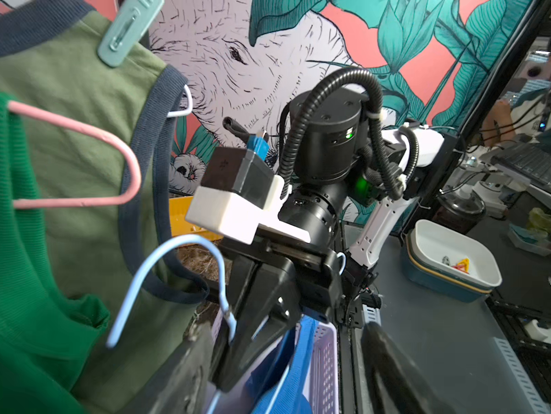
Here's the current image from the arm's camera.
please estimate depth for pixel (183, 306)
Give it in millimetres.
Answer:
Estimated at 314 mm.
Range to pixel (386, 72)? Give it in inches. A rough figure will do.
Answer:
Roughly 25 in.
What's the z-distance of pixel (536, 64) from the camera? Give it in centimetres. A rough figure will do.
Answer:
53 cm.
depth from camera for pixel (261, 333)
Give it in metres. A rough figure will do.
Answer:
Roughly 0.18 m.
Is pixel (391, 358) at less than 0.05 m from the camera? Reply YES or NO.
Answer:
NO
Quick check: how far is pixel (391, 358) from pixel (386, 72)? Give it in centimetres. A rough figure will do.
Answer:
Somewhere around 73 cm.
